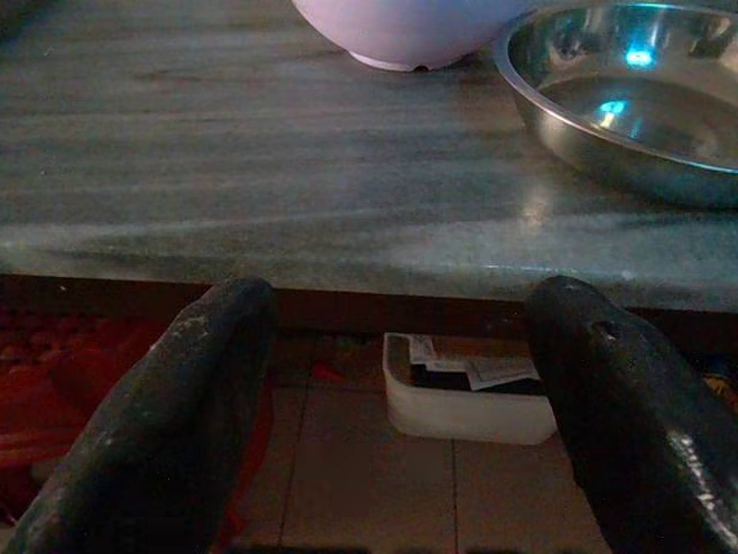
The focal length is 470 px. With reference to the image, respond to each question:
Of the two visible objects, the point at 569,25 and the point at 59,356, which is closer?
the point at 569,25

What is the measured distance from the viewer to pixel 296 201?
197mm

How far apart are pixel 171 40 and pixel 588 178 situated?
0.264 metres

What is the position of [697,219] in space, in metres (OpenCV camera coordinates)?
(0.131, -0.022, 0.187)

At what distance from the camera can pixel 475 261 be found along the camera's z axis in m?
0.174

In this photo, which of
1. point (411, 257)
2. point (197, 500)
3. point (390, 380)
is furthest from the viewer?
point (390, 380)

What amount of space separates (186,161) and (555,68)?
0.187 meters

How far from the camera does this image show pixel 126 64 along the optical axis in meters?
0.277

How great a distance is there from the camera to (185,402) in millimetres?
61

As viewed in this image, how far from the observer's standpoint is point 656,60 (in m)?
0.239

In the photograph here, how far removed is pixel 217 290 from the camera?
8.7cm

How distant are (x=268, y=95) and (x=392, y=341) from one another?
1.837 ft

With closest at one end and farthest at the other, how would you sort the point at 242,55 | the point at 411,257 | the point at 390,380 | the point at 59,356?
the point at 411,257 < the point at 242,55 < the point at 59,356 < the point at 390,380

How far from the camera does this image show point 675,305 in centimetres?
17.3

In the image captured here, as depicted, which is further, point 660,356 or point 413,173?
point 413,173

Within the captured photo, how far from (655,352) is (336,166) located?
165mm

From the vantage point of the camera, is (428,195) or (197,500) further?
(428,195)

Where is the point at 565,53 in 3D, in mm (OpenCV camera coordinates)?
(98, -112, 235)

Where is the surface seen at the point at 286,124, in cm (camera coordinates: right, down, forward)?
(-4.3, -7.6, 23.4)

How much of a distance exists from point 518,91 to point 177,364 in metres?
0.159

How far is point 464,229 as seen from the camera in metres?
0.185

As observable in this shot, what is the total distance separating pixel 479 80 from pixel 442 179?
91 mm

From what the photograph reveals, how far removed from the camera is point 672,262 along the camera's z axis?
0.173 meters
